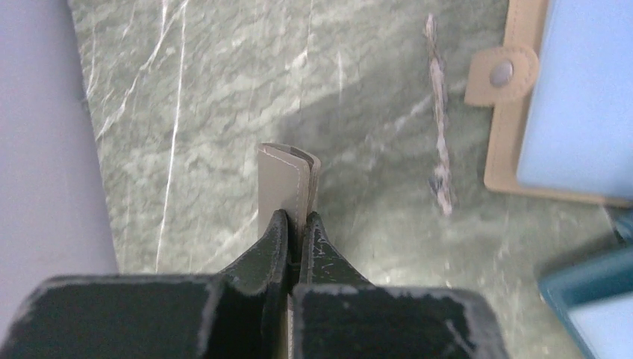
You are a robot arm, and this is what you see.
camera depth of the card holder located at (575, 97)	5.6 inches.
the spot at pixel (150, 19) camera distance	9.3 inches.
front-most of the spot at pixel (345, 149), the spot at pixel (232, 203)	The spot at pixel (345, 149).
